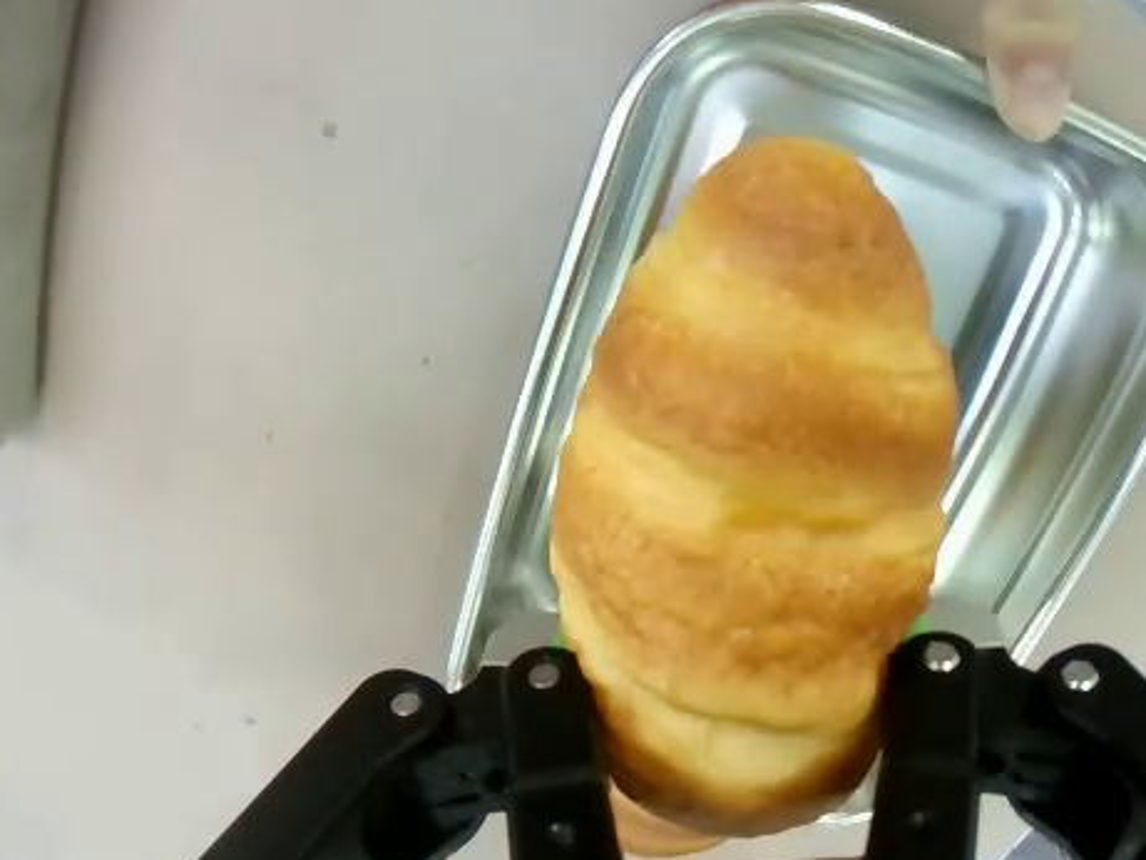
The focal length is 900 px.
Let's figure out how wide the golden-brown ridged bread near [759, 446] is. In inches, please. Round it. 2 inches
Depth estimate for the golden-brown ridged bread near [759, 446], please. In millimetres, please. 94 millimetres
